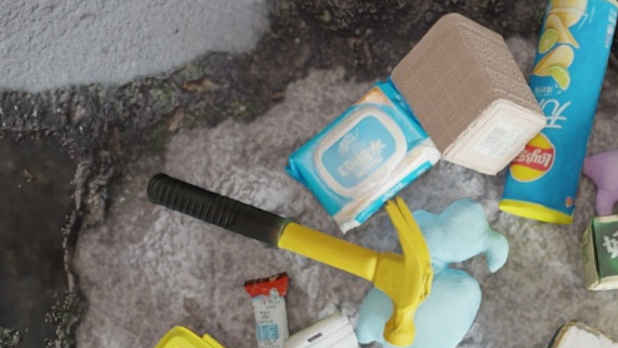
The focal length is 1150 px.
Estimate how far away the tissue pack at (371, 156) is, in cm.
109.0
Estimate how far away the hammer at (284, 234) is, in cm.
107.1
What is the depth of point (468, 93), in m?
1.000
